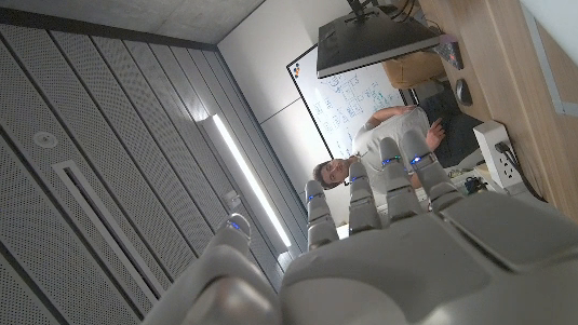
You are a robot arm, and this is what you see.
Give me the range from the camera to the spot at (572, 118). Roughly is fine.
about 0.3 m
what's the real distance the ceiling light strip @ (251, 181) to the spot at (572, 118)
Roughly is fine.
about 1.8 m
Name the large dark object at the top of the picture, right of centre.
A computer monitor.
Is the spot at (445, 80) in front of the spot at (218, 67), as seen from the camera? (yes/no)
yes
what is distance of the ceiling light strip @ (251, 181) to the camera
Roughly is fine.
about 2.0 m
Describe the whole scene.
The view is tilted sideways and shows an indoor room with a grey perforated panel ceiling and a lit light strip. A pale robotic hand with small blue lights on its fingers reaches in from the bottom, and beyond it a person in a light T-shirt sits in front of a whiteboard with writing on it. On the right is a wooden desk with a monitor, a mouse and a white power strip.
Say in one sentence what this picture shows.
A robotic hand is stretched out in an office-like room where a person sits near a desk and a whiteboard, seen from a sideways angle.
